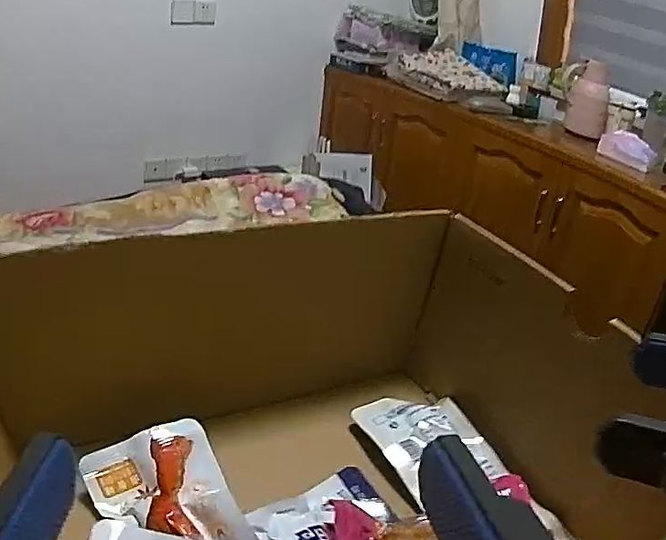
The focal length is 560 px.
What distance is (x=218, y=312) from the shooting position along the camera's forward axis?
298 millimetres

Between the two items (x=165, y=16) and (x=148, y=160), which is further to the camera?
(x=148, y=160)

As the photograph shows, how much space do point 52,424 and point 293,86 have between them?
2.104m

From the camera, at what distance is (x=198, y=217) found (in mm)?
1214

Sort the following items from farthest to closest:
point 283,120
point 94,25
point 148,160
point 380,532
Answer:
1. point 283,120
2. point 148,160
3. point 94,25
4. point 380,532

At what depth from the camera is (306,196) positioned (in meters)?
1.395

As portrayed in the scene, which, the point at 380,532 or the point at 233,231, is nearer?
the point at 380,532

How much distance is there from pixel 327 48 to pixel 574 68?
1.037m

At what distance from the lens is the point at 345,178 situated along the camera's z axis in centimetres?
212.7

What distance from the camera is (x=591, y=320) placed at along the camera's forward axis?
4.683 feet

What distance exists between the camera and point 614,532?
0.259 meters

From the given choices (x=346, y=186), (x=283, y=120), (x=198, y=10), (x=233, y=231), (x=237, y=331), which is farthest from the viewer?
(x=283, y=120)

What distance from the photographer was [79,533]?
0.237 metres

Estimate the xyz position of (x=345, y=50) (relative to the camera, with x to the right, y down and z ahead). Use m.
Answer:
(0.069, -0.883, 2.154)

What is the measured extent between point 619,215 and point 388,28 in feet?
3.799

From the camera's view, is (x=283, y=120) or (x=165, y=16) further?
(x=283, y=120)

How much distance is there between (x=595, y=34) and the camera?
66.73 inches

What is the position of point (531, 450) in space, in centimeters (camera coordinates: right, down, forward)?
(12.2, 10.6, 31.1)

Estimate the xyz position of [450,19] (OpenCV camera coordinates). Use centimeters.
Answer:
(46.2, -92.9, 192.8)

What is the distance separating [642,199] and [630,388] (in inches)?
46.53

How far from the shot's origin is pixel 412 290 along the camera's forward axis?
0.371 metres

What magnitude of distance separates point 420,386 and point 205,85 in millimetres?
1856

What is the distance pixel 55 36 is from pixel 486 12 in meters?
1.577
